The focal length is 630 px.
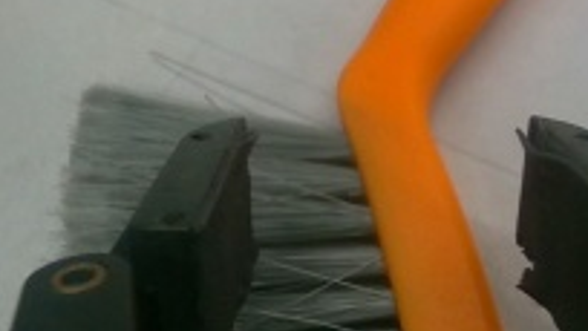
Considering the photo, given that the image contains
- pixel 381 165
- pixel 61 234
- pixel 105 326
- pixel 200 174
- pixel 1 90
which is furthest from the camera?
pixel 1 90

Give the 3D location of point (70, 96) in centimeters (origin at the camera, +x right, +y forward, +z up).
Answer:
(-5.6, 16.0, 1.8)

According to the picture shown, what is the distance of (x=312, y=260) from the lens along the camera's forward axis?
0.374ft

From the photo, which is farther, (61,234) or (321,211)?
(61,234)

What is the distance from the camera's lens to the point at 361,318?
106 millimetres

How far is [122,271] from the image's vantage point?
0.231ft

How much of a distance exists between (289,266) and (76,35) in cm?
9.5

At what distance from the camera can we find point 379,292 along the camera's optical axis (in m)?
0.109

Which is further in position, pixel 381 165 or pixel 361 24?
pixel 361 24

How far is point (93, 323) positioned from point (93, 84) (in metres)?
0.109

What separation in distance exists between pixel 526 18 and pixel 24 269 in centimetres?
12.9

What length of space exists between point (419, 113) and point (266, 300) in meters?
0.048

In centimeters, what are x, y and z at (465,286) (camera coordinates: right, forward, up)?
(2.7, 9.9, -1.9)

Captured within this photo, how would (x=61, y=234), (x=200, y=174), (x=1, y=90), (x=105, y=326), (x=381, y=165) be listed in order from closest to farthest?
(x=105, y=326)
(x=200, y=174)
(x=381, y=165)
(x=61, y=234)
(x=1, y=90)

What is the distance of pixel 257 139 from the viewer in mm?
142

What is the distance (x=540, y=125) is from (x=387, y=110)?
0.034m

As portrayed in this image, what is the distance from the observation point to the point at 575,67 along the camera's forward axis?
0.139 meters

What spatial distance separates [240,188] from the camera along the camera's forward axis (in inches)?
3.57

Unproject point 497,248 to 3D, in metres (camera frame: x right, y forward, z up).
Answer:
(0.038, 0.115, -0.015)

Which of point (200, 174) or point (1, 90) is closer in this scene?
point (200, 174)

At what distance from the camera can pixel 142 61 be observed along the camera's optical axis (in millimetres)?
161

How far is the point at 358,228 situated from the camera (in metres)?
0.117

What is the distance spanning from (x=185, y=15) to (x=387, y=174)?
79 millimetres
